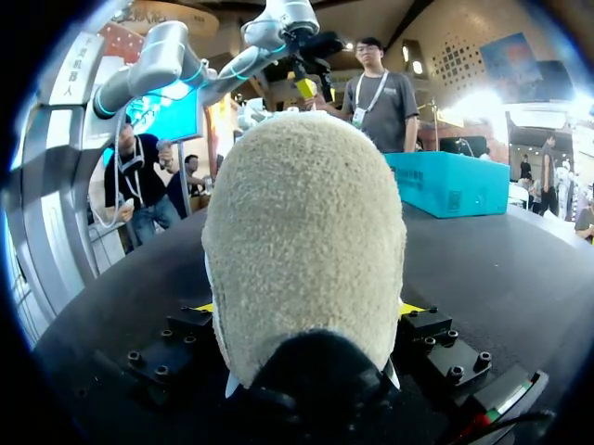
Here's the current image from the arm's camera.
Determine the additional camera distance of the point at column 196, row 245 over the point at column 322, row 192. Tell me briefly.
It's 0.248 meters farther away.
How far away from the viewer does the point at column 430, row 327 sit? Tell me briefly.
0.063 meters, roughly.
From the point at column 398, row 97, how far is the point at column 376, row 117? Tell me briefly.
About 0.197 meters apart.
